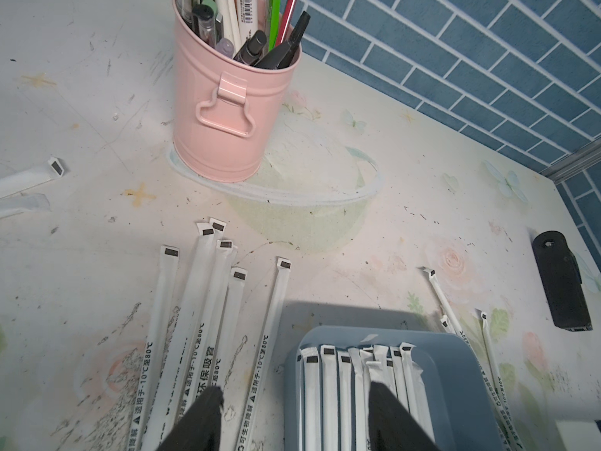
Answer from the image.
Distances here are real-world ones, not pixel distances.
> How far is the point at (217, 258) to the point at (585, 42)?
671 mm
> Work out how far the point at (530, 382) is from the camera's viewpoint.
325 mm
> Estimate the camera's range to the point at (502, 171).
578 mm
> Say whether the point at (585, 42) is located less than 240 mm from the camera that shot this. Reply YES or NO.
NO
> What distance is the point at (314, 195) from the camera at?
310 mm
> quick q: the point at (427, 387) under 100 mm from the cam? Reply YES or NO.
NO
